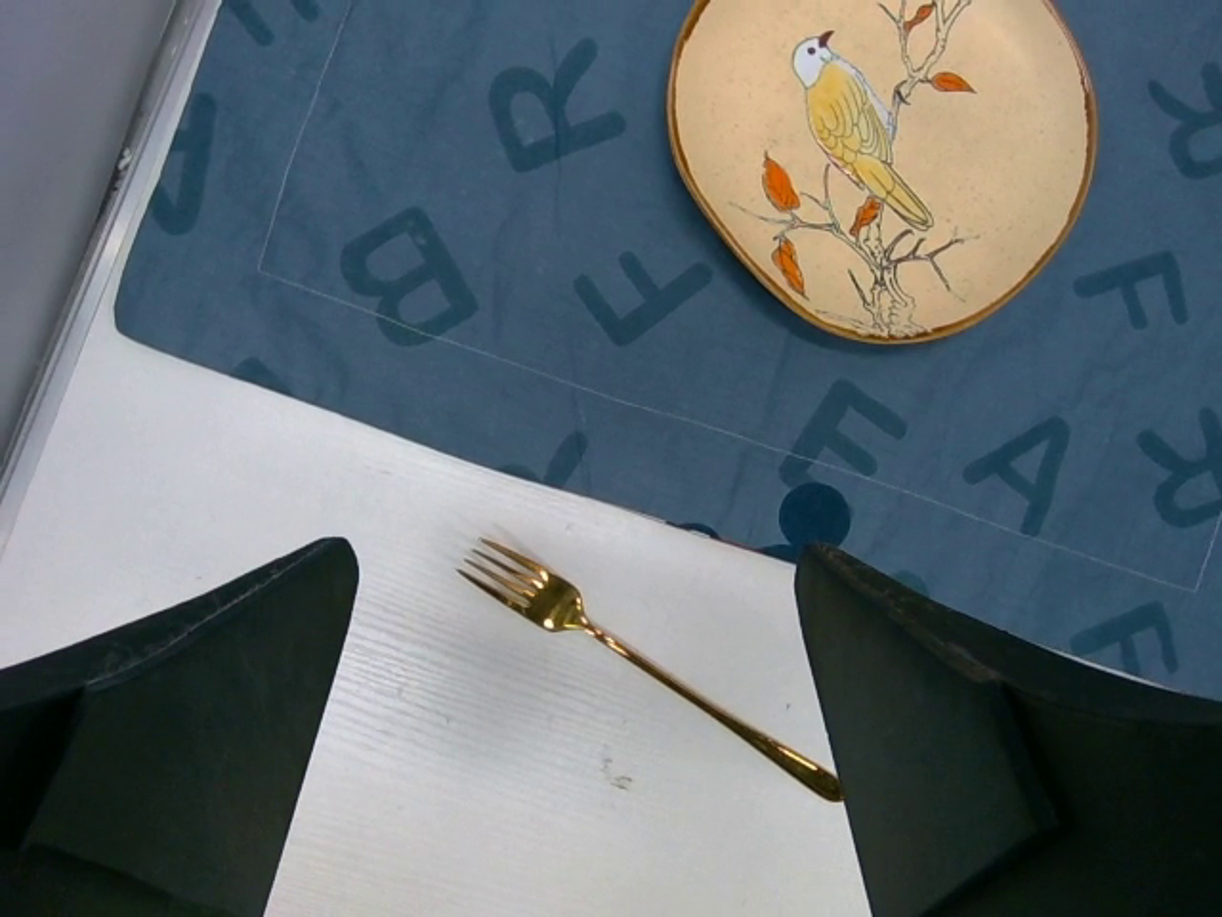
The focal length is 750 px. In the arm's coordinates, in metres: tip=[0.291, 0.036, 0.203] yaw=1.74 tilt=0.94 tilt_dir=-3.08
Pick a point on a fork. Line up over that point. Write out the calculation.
Fork: at (640, 660)
Going straight down, the gripper lands at: (530, 528)
Offset right in the picture ≈ 0.051 m
Offset up in the picture ≈ -0.060 m
Picture right, in the arm's axes = (cos(yaw), sin(yaw)) = (cos(1.74), sin(1.74)) = (-0.168, 0.986)
Picture up, in the arm's axes = (-sin(yaw), cos(yaw)) = (-0.986, -0.168)
Move = offset right × picture right + offset up × picture up = 0.051 × (-0.168, 0.986) + (-0.060) × (-0.986, -0.168) = (0.051, 0.060) m
Target = tip + move = (0.291, 0.036) + (0.051, 0.060) = (0.342, 0.096) m
Distance to move = √(0.051² + 0.060²) = 0.079 m
Already lined up (within 0.02 m)? 0.079 ≥ 0.02, so no
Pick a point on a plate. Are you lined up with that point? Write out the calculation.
Plate: at (883, 163)
Going straight down, the gripper lands at: (530, 528)
Offset right in the picture ≈ 0.161 m
Offset up in the picture ≈ 0.171 m
Picture right, in the arm's axes = (cos(yaw), sin(yaw)) = (cos(1.74), sin(1.74)) = (-0.168, 0.986)
Picture up, in the arm's axes = (-sin(yaw), cos(yaw)) = (-0.986, -0.168)
Move = offset right × picture right + offset up × picture up = 0.161 × (-0.168, 0.986) + 0.171 × (-0.986, -0.168) = (-0.196, 0.130) m
Target = tip + move = (0.291, 0.036) + (-0.196, 0.130) = (0.095, 0.166) m
Distance to move = √((-0.196)² + 0.130²) = 0.235 m
Lined up (within 0.02 m)? 0.235 ≥ 0.02, so no
